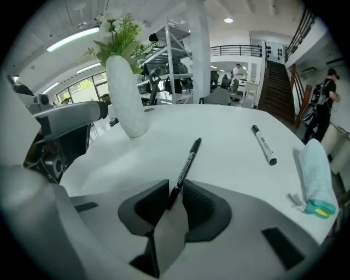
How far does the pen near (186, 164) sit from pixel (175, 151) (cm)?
Roughly 3.9 cm
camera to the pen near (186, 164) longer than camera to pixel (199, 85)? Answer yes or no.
No
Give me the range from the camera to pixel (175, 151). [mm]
Roughly 162 mm
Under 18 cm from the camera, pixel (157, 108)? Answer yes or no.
No
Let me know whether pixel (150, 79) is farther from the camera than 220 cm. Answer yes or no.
No
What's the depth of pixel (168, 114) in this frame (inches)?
Roughly 12.9 in
